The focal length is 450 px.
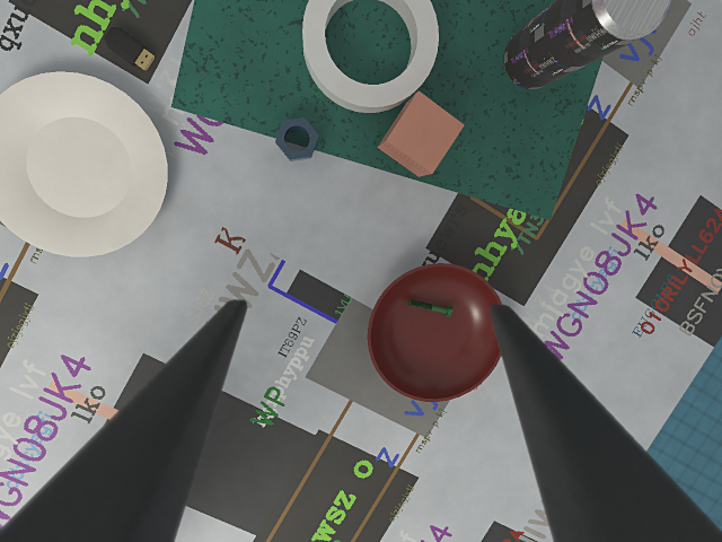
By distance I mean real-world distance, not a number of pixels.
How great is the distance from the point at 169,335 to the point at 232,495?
16.9cm

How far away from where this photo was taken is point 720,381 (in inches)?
47.78

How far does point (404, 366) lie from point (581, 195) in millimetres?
236

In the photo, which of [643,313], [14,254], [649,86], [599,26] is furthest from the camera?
[643,313]

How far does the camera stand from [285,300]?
412mm

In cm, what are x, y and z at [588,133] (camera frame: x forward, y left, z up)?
(42.2, -21.4, 12.9)

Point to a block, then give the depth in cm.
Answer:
(421, 136), 35.8 cm

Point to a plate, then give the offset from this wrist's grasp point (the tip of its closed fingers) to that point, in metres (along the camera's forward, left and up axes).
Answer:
(78,165), offset (0.243, 0.236, 0.098)

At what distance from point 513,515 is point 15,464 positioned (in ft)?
1.60

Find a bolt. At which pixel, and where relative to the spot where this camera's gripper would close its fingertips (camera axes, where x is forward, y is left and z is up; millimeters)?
(432,307), offset (289, -65, -24)

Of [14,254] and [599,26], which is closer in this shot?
[599,26]

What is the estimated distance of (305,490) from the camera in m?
0.44

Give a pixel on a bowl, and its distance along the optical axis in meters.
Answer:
(431, 338), 0.430 meters

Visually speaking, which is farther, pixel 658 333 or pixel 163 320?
pixel 658 333

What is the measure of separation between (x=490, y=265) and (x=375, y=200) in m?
0.13

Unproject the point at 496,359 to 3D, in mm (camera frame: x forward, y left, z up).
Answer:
(414, -126, -82)

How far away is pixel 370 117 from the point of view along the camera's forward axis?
0.40 m

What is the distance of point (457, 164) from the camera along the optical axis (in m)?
0.41

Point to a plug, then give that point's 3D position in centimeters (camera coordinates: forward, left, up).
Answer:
(129, 47), at (35.8, 18.5, 17.8)

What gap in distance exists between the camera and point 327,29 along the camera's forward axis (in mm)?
381

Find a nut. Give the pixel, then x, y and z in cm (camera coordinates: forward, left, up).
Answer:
(292, 125), at (37.3, 5.7, 12.1)

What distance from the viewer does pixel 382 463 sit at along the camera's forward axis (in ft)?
1.47

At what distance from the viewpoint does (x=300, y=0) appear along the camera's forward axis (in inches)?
14.75
